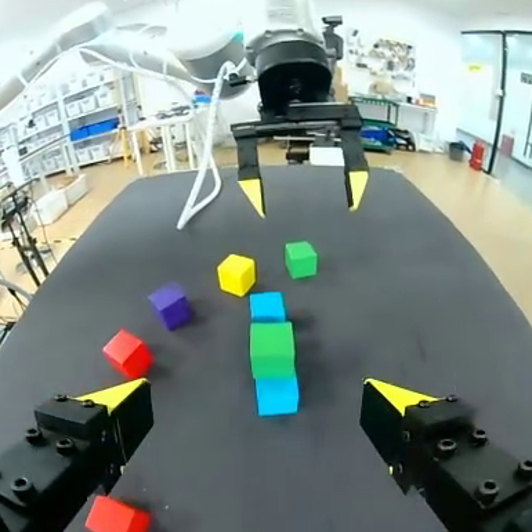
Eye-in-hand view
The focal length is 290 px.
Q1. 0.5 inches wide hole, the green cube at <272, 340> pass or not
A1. no

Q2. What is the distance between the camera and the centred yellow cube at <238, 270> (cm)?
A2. approximately 31.2 centimeters

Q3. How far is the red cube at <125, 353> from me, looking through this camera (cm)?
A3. approximately 22.6 centimeters

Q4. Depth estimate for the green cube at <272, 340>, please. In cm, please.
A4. approximately 19.8 centimeters

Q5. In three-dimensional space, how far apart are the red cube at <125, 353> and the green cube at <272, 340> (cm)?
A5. approximately 13.1 centimeters

